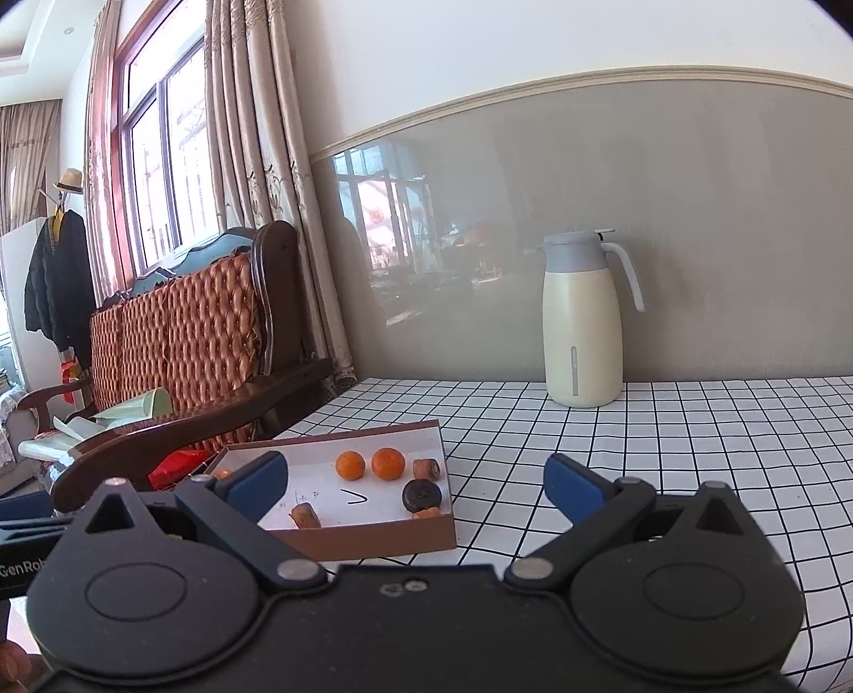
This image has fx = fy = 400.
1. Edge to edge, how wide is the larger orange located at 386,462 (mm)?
Around 43 mm, I'd say.
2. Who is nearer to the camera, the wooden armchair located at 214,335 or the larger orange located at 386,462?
the larger orange
